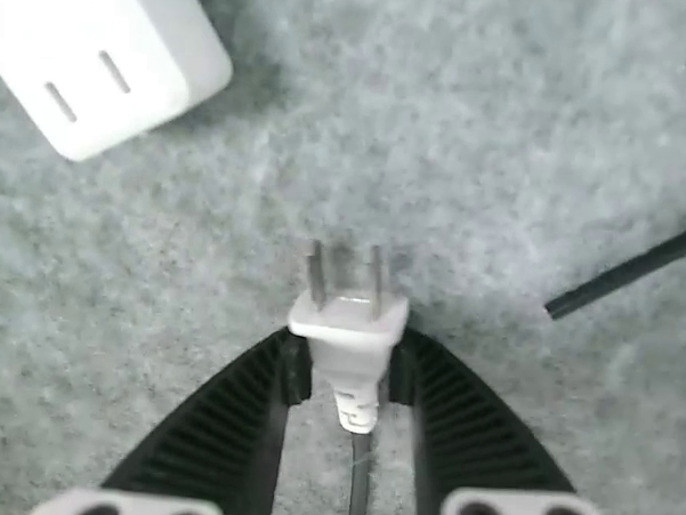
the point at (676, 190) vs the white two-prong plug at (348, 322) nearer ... The point at (676, 190).
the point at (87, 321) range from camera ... 13 centimetres.
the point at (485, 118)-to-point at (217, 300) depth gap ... 3 centimetres.
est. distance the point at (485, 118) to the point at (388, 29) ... 2 centimetres.
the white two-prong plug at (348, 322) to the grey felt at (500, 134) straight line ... 5 centimetres.
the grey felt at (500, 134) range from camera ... 9 centimetres.
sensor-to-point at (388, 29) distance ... 8 centimetres.
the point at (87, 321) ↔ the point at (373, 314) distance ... 8 centimetres.
